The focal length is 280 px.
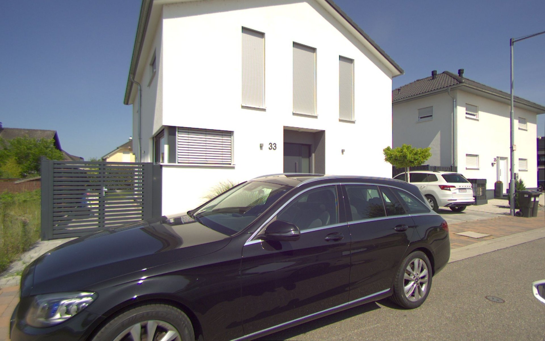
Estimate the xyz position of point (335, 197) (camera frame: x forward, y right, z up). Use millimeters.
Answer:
(2724, 591, -234)

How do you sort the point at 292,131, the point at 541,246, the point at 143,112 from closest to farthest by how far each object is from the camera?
the point at 541,246 < the point at 292,131 < the point at 143,112

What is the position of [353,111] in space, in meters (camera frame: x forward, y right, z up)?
(10.63, 3.02, 2.24)

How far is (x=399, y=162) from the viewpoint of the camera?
31.4 feet

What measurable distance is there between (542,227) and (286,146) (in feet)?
25.4

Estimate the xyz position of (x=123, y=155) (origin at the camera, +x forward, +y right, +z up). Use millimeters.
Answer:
(46640, -25313, 2744)

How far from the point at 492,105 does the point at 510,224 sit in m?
11.9

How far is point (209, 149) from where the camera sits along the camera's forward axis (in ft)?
25.7

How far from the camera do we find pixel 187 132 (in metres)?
7.55

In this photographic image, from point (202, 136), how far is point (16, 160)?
34969 millimetres

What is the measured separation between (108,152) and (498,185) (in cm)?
4965

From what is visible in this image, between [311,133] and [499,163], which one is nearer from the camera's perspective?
[311,133]

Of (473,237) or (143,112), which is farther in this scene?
(143,112)

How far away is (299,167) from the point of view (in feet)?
33.4

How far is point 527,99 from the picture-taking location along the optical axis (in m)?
20.0

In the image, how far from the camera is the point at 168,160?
24.2 ft

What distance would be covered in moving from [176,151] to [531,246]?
8.44 meters

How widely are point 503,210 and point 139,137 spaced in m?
15.2

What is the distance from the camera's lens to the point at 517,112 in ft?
61.8

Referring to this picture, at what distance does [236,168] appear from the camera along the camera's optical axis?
815 centimetres

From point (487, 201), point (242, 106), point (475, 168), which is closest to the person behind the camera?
point (242, 106)

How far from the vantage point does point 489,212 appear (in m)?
10.8

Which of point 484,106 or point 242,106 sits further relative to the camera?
point 484,106
